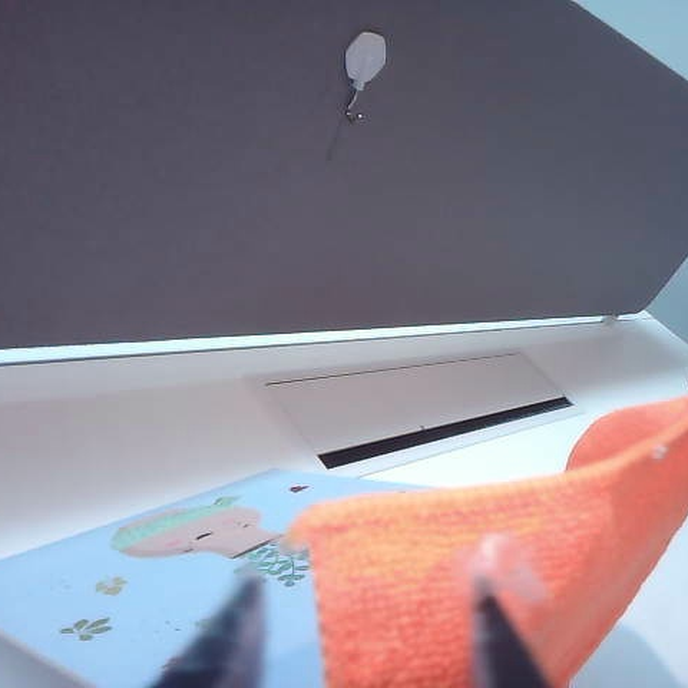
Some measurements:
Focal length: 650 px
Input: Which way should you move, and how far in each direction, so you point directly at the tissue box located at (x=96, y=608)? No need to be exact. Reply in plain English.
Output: 117 millimeters left and 126 millimeters down.
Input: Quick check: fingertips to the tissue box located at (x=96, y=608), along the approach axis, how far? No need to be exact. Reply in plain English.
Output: I'd say 101 millimeters.
